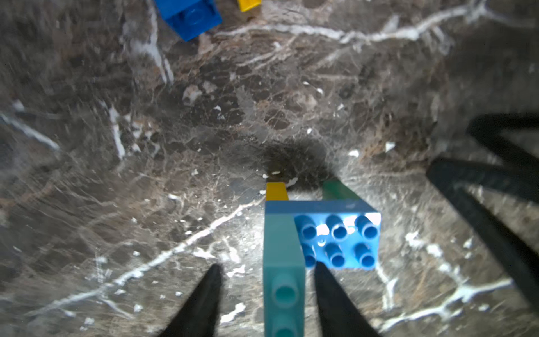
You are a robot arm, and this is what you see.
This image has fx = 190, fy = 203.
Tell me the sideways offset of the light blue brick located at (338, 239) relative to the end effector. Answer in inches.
right: 1.5
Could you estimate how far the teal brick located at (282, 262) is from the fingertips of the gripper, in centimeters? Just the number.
3.3
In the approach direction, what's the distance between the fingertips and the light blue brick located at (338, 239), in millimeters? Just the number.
11
